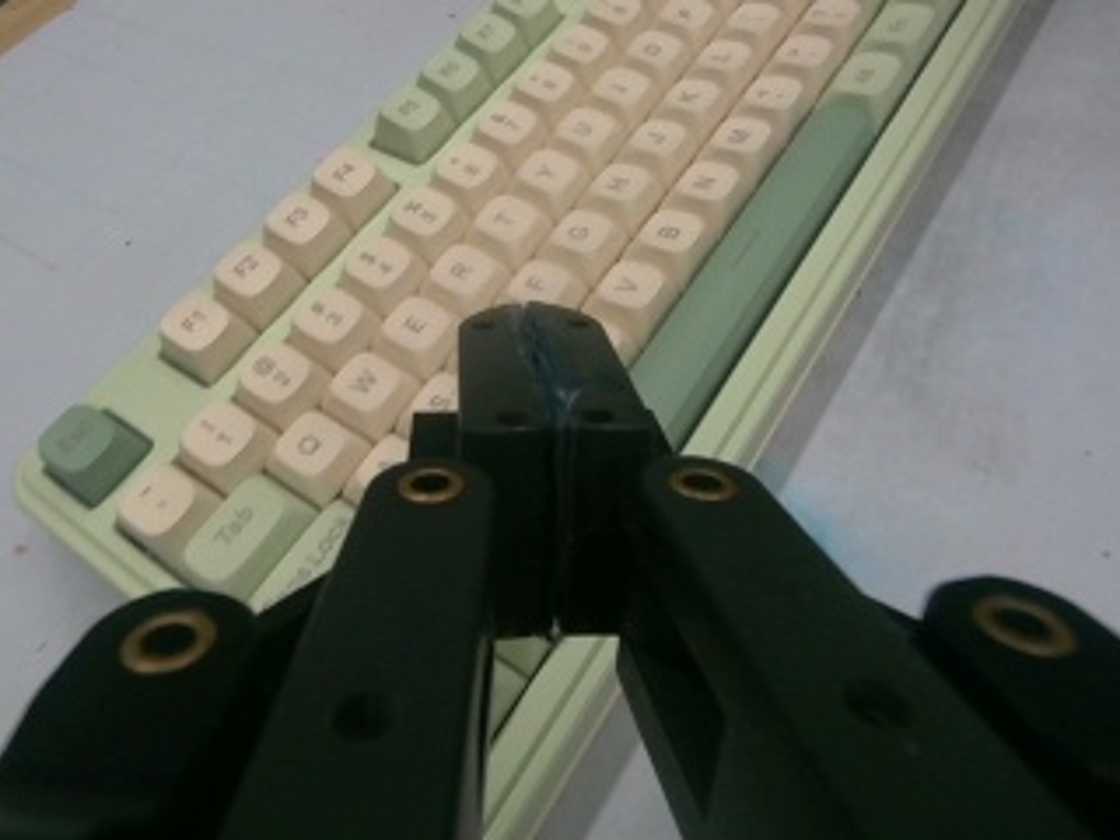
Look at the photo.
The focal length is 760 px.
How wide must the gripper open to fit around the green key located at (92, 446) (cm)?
approximately 2.0 centimeters
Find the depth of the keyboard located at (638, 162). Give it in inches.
approximately 7.8 inches
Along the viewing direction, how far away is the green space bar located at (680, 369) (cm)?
approximately 16.4 centimeters
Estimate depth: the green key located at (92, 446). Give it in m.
approximately 0.169 meters
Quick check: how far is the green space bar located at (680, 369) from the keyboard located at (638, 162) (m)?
approximately 0.067 meters
